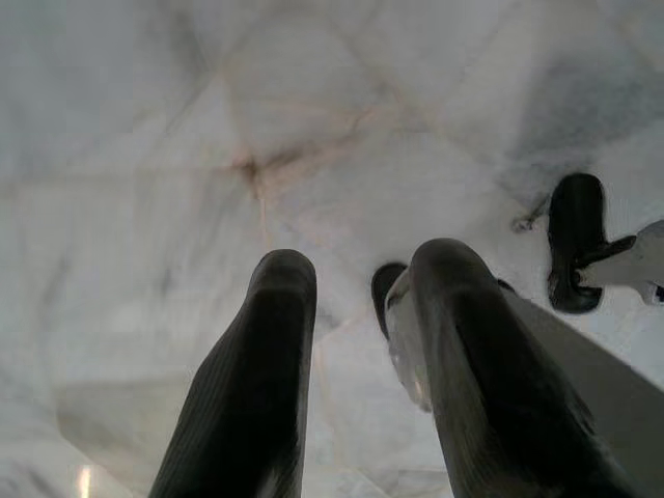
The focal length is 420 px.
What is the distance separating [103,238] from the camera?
640 millimetres

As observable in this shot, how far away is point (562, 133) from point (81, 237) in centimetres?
72.4

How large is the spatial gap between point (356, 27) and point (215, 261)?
394mm

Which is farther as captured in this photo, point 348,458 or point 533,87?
point 348,458

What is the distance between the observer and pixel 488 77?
585 millimetres

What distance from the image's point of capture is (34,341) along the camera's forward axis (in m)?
0.667

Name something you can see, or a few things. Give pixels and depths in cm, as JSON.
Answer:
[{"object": "pale marble floor", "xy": [157, 155], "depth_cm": 62.1}]

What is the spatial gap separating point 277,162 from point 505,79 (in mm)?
341

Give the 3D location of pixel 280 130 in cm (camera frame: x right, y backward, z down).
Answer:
(-7.9, -60.9, -16.8)

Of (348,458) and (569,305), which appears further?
(348,458)

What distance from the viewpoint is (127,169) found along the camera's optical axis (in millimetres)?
625

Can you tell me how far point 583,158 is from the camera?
589 millimetres

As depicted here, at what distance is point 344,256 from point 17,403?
1.928 ft

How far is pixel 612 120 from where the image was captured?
1.909 feet

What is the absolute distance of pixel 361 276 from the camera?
2.047ft

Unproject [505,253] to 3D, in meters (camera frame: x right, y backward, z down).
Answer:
(0.247, -0.610, 0.010)

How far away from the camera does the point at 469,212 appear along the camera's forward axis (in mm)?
606
